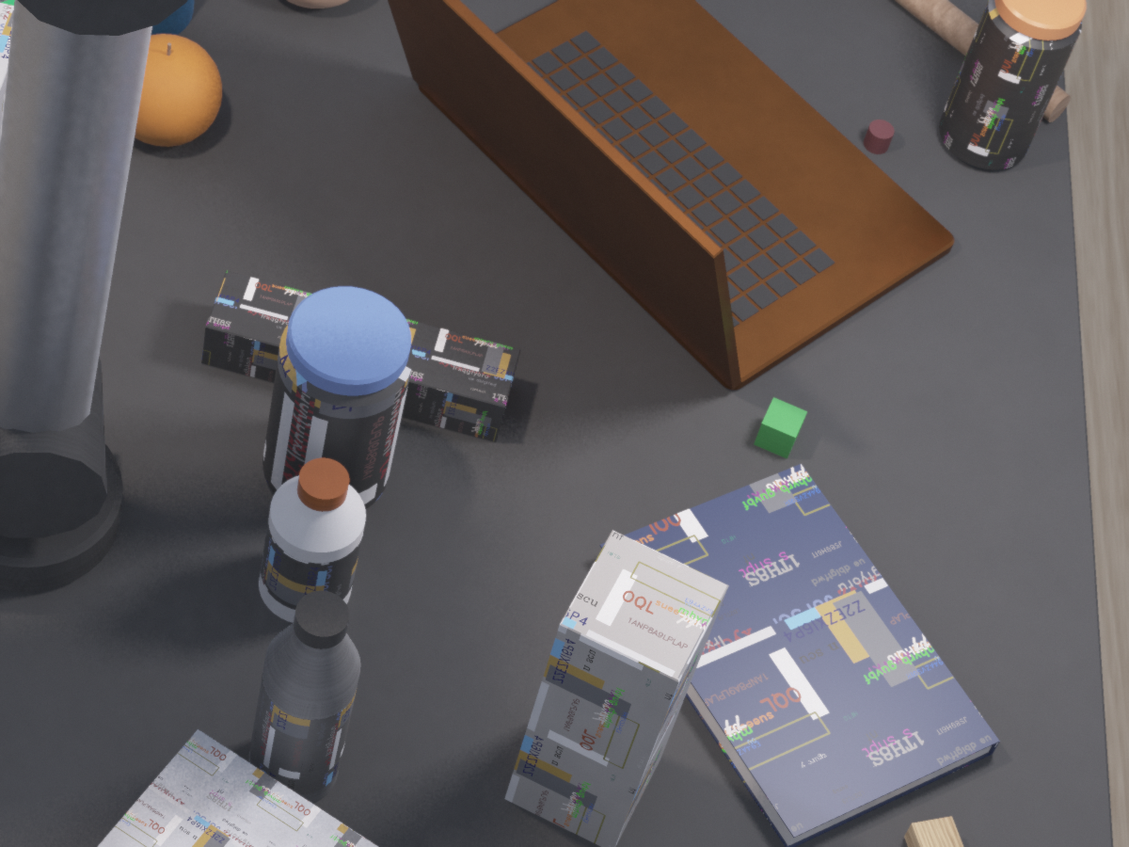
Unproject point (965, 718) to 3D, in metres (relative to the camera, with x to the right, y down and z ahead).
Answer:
(0.252, 0.185, 1.818)

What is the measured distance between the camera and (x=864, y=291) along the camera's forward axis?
202.0 centimetres

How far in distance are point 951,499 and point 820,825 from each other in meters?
0.282

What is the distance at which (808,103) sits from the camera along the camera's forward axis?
2.118 m

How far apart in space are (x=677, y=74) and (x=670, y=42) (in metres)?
0.032

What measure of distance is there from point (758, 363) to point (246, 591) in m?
0.395

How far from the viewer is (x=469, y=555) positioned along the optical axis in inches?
72.75

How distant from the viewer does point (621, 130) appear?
207.0cm

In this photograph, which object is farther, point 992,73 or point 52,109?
point 992,73

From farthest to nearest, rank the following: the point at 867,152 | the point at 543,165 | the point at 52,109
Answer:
the point at 867,152, the point at 543,165, the point at 52,109

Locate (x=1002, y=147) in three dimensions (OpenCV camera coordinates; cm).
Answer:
(31.7, -20.0, 209.9)

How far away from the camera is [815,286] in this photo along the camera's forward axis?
201.5cm

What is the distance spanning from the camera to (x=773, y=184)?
2.065 m

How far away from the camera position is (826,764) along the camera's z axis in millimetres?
1781

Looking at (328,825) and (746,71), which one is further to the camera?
(746,71)

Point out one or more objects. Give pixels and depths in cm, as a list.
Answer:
- cap [879,136]: 210.4 cm
- laptop [699,148]: 207.4 cm

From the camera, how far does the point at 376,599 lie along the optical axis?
1.816 metres

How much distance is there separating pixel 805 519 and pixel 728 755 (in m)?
0.182
